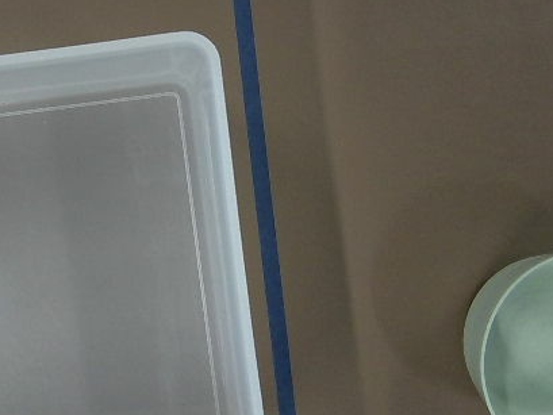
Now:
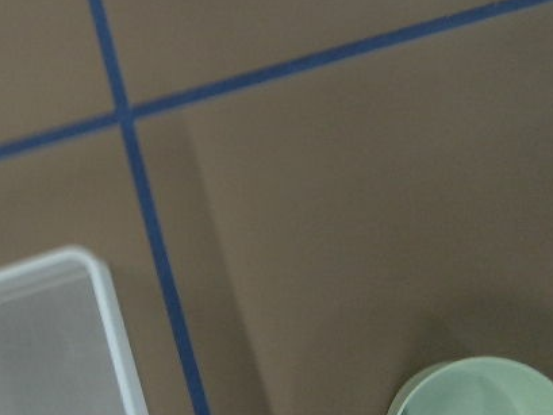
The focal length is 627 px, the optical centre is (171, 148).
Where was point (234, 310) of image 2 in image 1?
[324, 164]
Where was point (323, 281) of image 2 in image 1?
[428, 147]
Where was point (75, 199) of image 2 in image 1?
[163, 14]
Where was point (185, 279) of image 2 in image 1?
[275, 122]
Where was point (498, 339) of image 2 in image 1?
out of view
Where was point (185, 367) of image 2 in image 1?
[261, 216]
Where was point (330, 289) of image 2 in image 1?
[434, 157]
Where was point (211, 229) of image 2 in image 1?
[313, 71]
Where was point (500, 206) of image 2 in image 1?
out of view
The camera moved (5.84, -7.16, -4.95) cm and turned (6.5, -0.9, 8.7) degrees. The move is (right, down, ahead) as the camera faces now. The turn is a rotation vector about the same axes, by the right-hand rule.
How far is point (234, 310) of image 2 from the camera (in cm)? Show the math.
In image 1: (324, 164)
Lens distortion: small
Corrected for the turn = (324, 164) rotated by (-6.5, 0.9, -8.7) degrees = (342, 211)
Shift in x = 342 − 234 = 108 px
Pixels from centre = 342 − 171 = 171 px
Depth = (focal length × move right − pixels from centre × move ahead) ÷ shift = (627 × 5.84 − 171 × (-4.95)) ÷ 108 = (3661.68 − (-846.45)) ÷ 108 = 4508.13 ÷ 108 = 41.7 cm
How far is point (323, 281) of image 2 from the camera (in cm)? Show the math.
In image 1: (428, 147)
Lens distortion: small
Corrected for the turn = (428, 147) rotated by (-6.5, 0.9, -8.7) degrees = (443, 178)
Shift in x = 443 − 323 = 120 px
Pixels from centre = 443 − 171 = 272 px
Depth = (focal length × move right − pixels from centre × move ahead) ÷ shift = (627 × 5.84 − 272 × (-4.95)) ÷ 120 = (3661.68 − (-1346.4)) ÷ 120 = 5008.08 ÷ 120 = 41.7 cm
